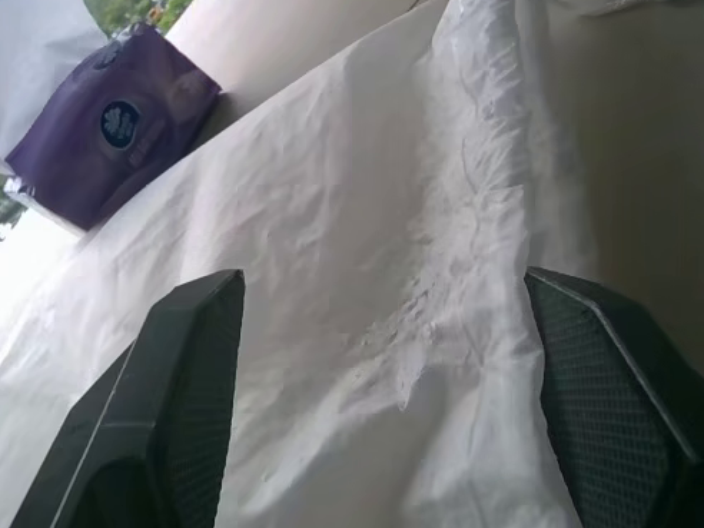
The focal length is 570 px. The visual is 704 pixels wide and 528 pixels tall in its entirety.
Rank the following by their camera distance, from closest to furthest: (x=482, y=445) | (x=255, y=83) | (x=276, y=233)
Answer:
(x=482, y=445) < (x=276, y=233) < (x=255, y=83)

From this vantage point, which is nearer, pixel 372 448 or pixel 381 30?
pixel 372 448

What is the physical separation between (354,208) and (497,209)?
0.051 m

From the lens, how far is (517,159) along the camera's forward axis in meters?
0.117

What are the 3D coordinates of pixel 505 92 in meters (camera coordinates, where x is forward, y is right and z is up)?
(0.131, 0.035, 0.040)

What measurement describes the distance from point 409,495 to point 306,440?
2.9cm

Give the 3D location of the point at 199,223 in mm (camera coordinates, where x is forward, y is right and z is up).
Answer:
(190, -52, 14)

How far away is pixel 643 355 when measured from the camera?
0.069 meters

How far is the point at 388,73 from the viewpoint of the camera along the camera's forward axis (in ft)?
0.574

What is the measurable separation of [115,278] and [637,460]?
190mm

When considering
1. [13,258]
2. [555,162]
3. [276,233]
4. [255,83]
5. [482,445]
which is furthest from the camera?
[13,258]

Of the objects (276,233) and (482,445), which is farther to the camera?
(276,233)

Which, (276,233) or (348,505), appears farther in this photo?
(276,233)

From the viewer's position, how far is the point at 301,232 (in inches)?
6.29

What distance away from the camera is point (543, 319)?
0.092m

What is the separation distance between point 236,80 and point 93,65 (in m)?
0.088

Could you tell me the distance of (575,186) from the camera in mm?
115

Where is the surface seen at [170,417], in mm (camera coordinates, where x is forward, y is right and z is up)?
(63, -20, -17)

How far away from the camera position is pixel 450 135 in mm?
148

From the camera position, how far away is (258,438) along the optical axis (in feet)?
0.415

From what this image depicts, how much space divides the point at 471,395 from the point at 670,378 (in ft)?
0.108

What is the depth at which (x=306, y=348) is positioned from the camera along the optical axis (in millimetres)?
139

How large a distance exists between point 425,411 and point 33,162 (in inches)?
11.18
